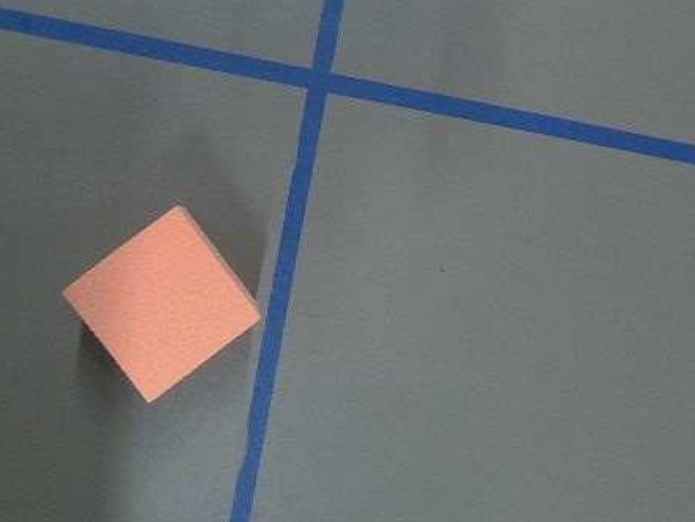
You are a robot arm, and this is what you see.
Question: What depth does the camera see the spot at pixel <637, 22> at, in inches?
Answer: approx. 15.3in

Question: The spot at pixel <464, 5> is less than 20in from camera, true? Write 1 for yes and 0 for no.
Answer: 1

Question: How far off is the spot at pixel <74, 453> from whoever took this picture, in inches?
Answer: approx. 14.2in

Question: How far does the spot at pixel <299, 419> sit from the spot at pixel <464, 5>, in inches?
Answer: approx. 9.0in

Question: distance from camera to the spot at pixel <330, 21>, in inches?
Answer: approx. 14.4in

Question: Quick one: depth of the spot at pixel <562, 80>, in inches?
Answer: approx. 15.2in

